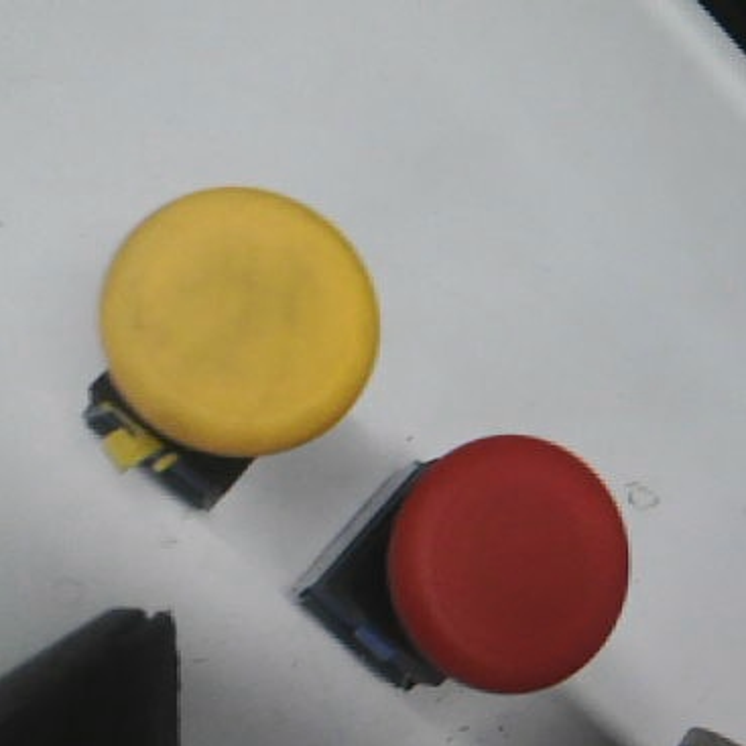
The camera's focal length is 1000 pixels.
Operator: For my lab report, what is the width of the red button located at [507, 557]?
Robot: Approximately 0.037 meters.
Operator: Let's figure out how wide the yellow button located at [240, 305] is.
Robot: Approximately 0.037 meters.
Operator: Could you estimate how far the red button located at [507, 557] is from the camera?
Robot: Approximately 0.149 meters.
